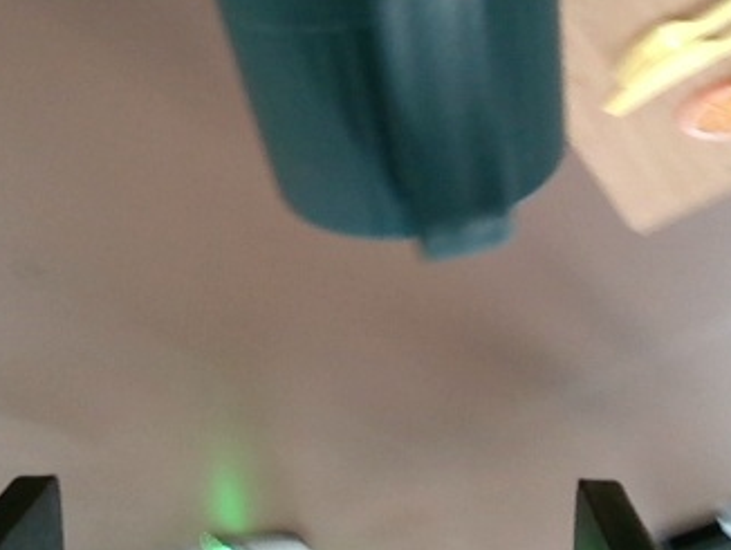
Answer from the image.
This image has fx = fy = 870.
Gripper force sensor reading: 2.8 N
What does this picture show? A blurry wrist-camera view shows a dark teal object above a plain brownish surface, with a light wooden-looking board holding yellow and orange-pink items in the top right corner and a green glow near the bottom.
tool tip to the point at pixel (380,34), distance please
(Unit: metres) Close to 0.093 meters.
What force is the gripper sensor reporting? The gripper sensor is reporting 2.8 N.
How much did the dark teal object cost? Can't tell from the photo.
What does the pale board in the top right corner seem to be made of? It seems to be made of wood.
